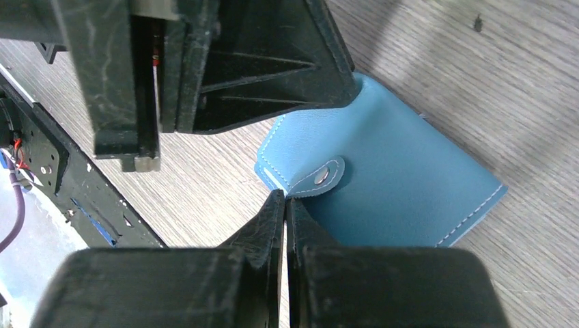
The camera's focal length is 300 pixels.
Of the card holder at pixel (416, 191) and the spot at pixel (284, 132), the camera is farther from the spot at pixel (284, 132).
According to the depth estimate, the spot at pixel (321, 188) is 13 cm from the camera.
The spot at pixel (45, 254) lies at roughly 41 cm from the camera.
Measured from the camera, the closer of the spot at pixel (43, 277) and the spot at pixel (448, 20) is the spot at pixel (448, 20).
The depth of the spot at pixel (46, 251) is 41 cm.
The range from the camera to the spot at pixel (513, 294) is 14 cm.
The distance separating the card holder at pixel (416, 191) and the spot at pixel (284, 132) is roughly 7 cm.
